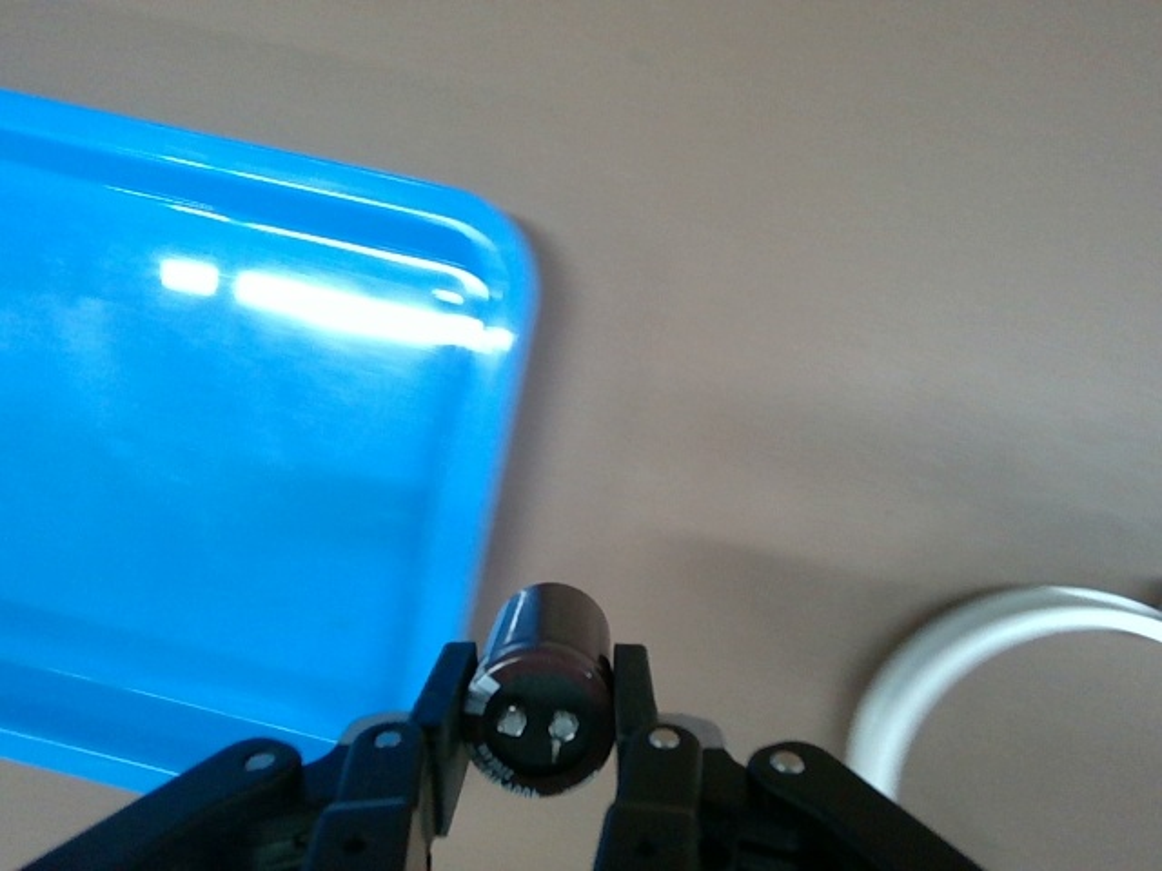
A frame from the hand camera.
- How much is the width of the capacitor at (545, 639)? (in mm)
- 27 mm wide.
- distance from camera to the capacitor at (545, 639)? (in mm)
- I'd estimate 142 mm.
